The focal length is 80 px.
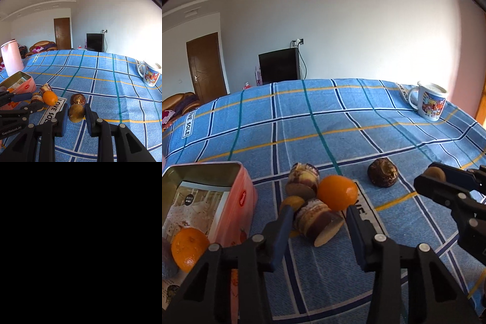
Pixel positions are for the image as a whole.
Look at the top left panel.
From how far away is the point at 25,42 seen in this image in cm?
295.0

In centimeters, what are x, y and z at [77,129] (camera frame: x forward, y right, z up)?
(12.7, -0.5, -9.5)

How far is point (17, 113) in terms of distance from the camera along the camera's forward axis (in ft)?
0.259

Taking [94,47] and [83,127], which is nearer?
[83,127]

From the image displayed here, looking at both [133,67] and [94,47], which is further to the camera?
[94,47]

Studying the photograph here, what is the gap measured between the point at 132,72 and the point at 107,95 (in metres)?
0.222

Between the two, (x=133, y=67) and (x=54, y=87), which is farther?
(x=133, y=67)

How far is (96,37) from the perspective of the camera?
1.494 metres

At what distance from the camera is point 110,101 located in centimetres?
18.6

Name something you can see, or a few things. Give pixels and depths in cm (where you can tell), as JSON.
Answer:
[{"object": "brown kiwi-like fruit", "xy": [76, 112], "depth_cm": 10.0}, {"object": "pink tin box", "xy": [25, 86], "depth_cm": 18.5}, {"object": "printed mug", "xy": [150, 74]}, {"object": "dark brown round fruit", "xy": [78, 99], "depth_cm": 16.8}, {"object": "pink kettle", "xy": [12, 57]}]

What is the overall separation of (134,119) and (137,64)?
1.019ft

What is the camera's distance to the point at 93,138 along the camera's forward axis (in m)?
0.112

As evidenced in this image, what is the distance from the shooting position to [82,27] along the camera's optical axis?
237.8 cm

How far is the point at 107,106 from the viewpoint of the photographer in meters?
0.172

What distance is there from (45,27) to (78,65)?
427.1 cm

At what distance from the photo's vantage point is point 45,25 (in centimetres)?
294.3

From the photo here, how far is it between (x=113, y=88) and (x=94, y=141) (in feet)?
0.561

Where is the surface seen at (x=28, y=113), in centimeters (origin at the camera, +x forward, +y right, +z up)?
(9.7, -8.8, -5.3)
